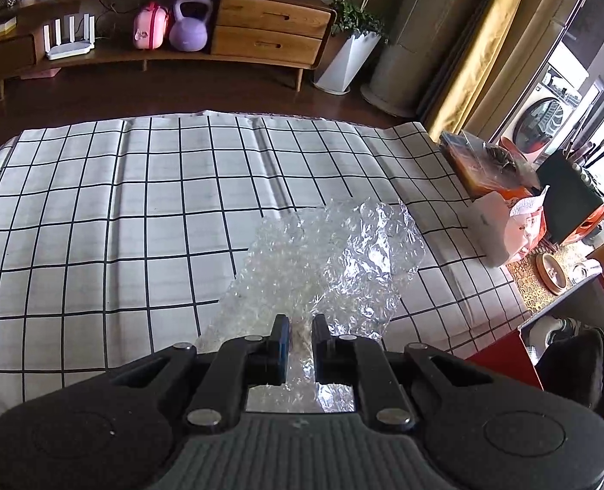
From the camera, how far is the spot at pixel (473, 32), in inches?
Around 42.7 in.
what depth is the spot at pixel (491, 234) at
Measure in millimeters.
Around 362 mm.
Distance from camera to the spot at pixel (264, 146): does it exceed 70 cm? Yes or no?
No.
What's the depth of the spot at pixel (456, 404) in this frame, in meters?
Around 0.059 m.
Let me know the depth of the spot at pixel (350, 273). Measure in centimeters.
Around 15.9 cm.
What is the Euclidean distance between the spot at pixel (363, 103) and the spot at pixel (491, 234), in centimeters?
Around 144.9 cm.
